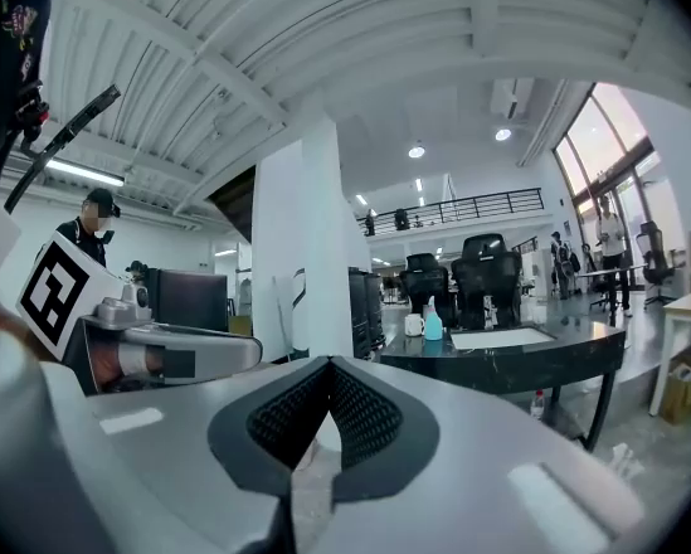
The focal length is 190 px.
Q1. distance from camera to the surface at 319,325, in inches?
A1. Looks like 46.6 in.

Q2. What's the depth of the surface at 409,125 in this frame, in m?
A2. Its depth is about 4.246 m.

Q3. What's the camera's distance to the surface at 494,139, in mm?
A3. I'd estimate 4213 mm.

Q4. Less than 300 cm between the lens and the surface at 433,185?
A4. No

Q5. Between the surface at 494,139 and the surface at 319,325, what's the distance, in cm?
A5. It comes to 725.8 cm.

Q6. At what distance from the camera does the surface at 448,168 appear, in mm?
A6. Around 5637 mm.

